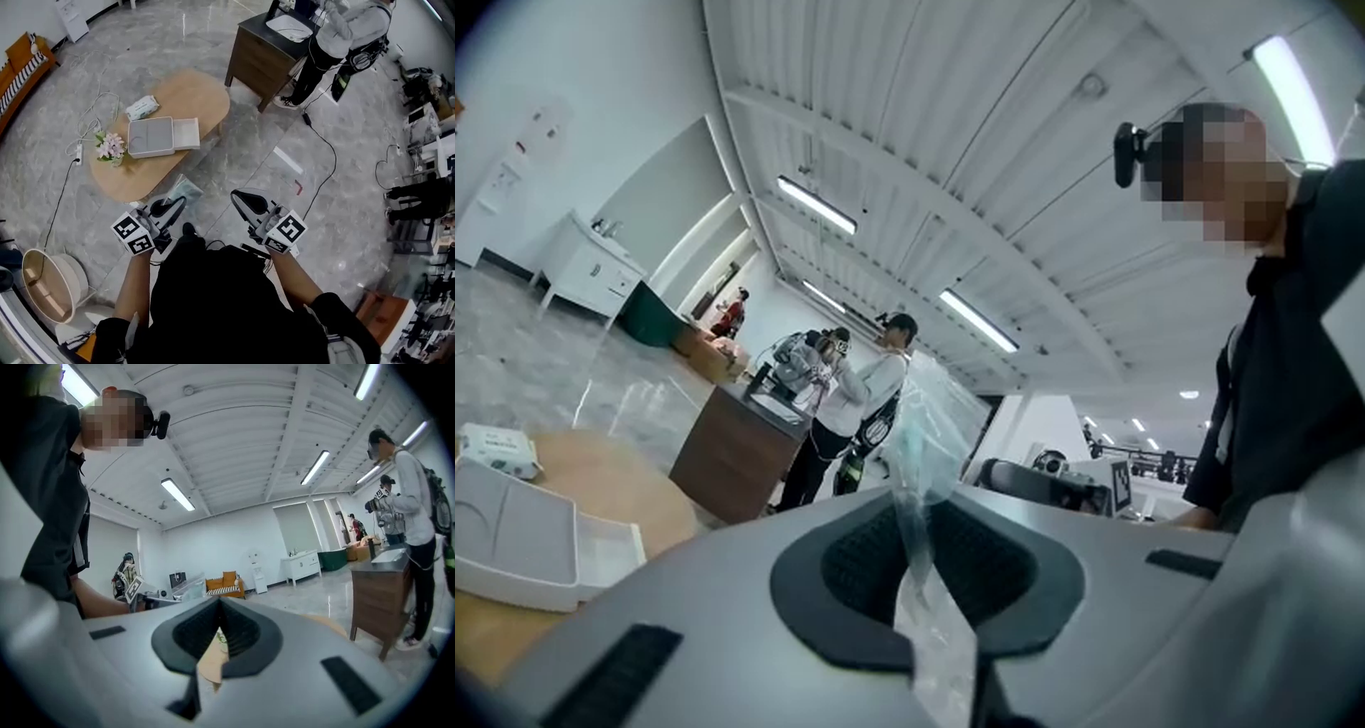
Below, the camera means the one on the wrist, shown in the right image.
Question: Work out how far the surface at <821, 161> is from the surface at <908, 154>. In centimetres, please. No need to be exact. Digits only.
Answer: 121

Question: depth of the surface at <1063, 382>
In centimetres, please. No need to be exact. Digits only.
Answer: 339

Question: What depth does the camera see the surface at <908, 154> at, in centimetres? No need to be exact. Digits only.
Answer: 178

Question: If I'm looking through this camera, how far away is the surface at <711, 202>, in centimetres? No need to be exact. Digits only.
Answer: 282

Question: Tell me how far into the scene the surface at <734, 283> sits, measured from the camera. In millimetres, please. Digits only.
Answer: 4262

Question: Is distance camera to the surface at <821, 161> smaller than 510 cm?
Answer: yes

